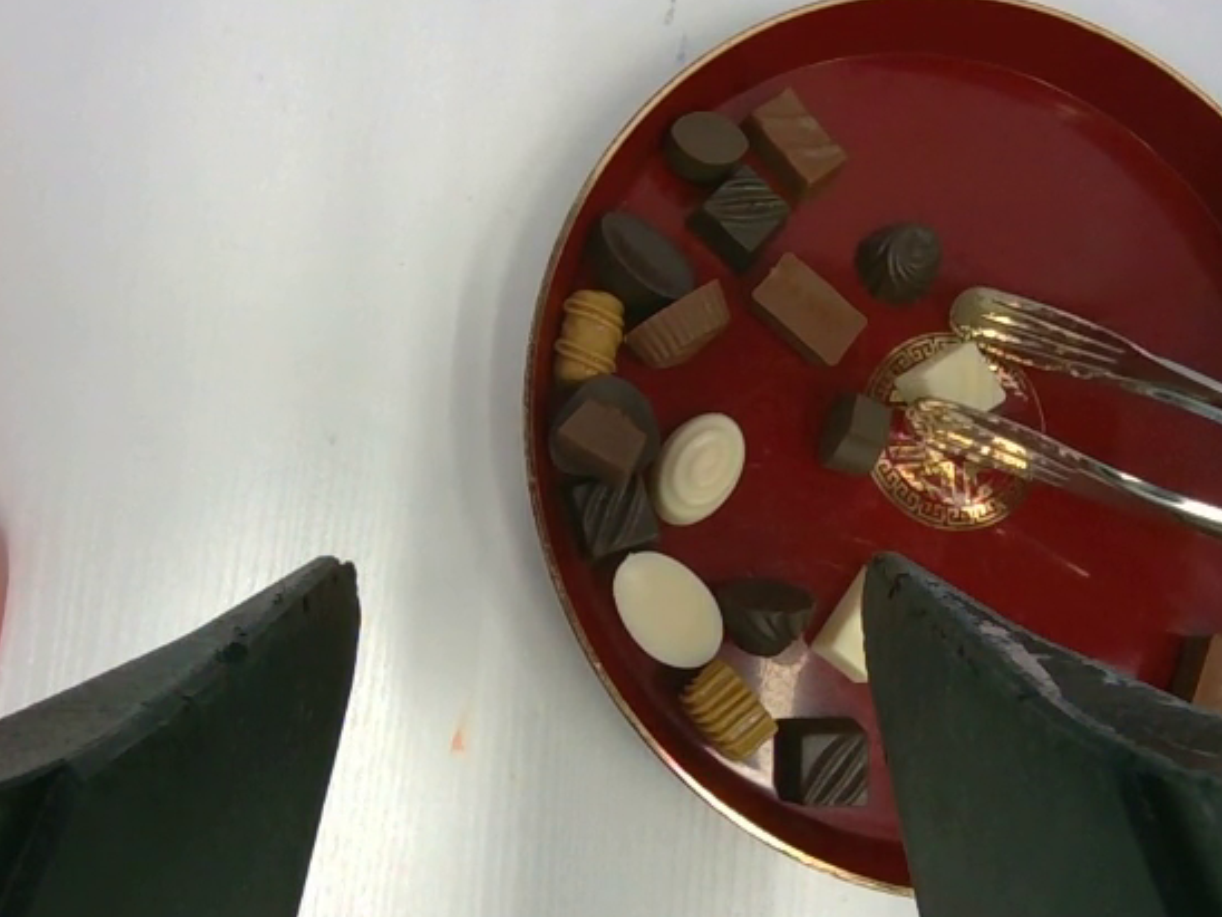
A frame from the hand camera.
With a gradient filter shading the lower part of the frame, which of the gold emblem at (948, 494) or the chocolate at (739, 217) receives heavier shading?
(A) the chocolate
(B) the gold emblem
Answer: B
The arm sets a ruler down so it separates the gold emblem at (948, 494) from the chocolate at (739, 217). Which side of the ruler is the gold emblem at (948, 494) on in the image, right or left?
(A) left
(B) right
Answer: B
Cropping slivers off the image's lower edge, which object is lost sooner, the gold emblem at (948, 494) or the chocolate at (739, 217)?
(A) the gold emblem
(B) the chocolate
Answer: A
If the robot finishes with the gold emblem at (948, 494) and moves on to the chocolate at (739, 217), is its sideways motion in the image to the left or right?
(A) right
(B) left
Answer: B
